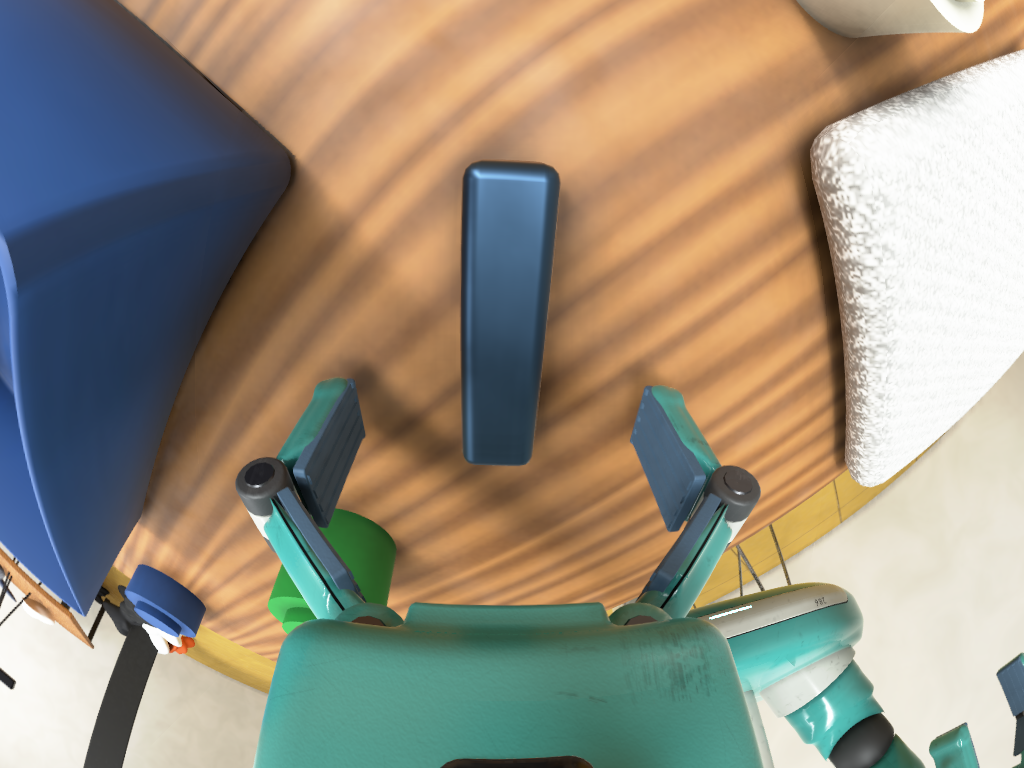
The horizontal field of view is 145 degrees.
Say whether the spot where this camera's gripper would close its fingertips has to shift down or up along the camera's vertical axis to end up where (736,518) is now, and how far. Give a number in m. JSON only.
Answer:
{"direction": "down", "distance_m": 0.026}

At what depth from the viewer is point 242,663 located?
2.97m

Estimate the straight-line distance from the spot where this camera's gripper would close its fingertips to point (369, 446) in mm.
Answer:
68

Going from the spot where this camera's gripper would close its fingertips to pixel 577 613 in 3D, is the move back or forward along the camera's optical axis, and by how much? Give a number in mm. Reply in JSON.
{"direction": "back", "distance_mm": 80}

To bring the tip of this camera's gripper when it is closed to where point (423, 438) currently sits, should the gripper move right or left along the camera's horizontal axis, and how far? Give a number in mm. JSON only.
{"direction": "left", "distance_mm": 33}

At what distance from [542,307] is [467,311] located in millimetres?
21

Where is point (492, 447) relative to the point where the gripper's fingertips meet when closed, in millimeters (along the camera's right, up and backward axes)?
(-3, -13, -3)

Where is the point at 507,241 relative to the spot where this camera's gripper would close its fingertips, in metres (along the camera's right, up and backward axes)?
(0.003, 0.046, 0.035)

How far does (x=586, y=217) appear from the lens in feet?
0.39

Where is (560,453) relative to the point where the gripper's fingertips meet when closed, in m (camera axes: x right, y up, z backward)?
(0.025, -0.021, -0.036)

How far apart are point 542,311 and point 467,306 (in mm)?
21

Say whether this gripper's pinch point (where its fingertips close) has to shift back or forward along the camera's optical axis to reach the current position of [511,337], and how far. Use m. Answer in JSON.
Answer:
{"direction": "back", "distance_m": 0.020}

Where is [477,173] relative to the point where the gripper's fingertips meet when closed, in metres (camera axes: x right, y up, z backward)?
(-0.005, 0.062, 0.045)

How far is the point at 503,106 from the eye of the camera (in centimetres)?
9.9

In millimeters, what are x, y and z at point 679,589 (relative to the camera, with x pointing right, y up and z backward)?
(35, -43, -72)

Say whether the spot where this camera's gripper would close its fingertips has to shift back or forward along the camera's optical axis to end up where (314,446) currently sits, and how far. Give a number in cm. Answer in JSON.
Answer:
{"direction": "back", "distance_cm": 3.8}

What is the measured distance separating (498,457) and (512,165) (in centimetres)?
9.6

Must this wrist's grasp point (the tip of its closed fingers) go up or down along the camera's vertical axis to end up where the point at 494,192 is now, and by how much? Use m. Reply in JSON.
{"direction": "up", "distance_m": 0.057}

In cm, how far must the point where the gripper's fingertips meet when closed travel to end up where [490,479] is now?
5.5

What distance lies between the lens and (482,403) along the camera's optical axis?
12.9 cm
